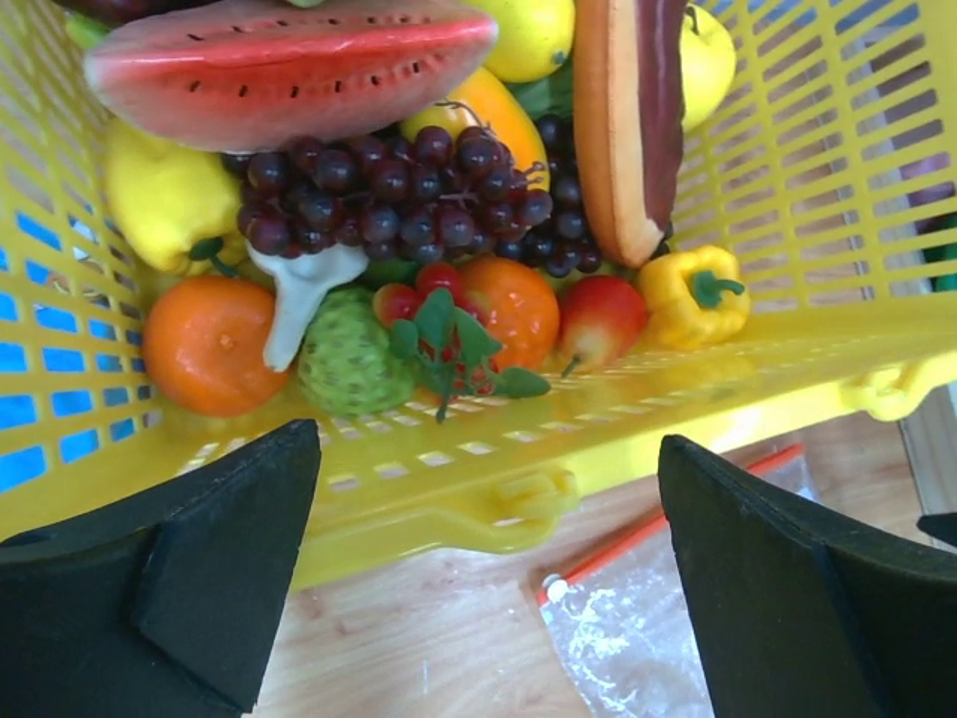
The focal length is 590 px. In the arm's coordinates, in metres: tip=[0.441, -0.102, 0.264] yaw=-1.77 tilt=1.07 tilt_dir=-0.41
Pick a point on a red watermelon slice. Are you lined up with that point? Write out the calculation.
Red watermelon slice: at (228, 75)
Spot straight below the gripper: (413, 441)
Error right in the image ≈ -0.076 m
Error up in the image ≈ 0.133 m
Image right, in the arm's axes = (cos(yaw), sin(yaw)) = (cos(-1.77), sin(-1.77)) = (-0.198, -0.980)
Image up, in the arm's axes = (-sin(yaw), cos(yaw)) = (0.980, -0.198)
Move = error right × image right + error up × image up = -0.076 × (-0.198, -0.980) + 0.133 × (0.980, -0.198) = (0.145, 0.048) m
New position = tip + move = (0.441, -0.102) + (0.145, 0.048) = (0.586, -0.054) m
Length of the move = √(0.145² + 0.048²) = 0.153 m
Lined up (within 0.02 m)? 0.153 ≥ 0.02, so no
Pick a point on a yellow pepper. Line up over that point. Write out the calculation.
Yellow pepper: at (696, 295)
Spot straight below the gripper: (413, 441)
Error right in the image ≈ 0.211 m
Error up in the image ≈ 0.105 m
Image right, in the arm's axes = (cos(yaw), sin(yaw)) = (cos(-1.77), sin(-1.77)) = (-0.198, -0.980)
Image up, in the arm's axes = (-sin(yaw), cos(yaw)) = (0.980, -0.198)
Move = error right × image right + error up × image up = 0.211 × (-0.198, -0.980) + 0.105 × (0.980, -0.198) = (0.061, -0.228) m
New position = tip + move = (0.441, -0.102) + (0.061, -0.228) = (0.502, -0.330) m
Length of the move = √(0.061² + (-0.228)²) = 0.236 m
Already lined up (within 0.02 m)? 0.236 ≥ 0.02, so no
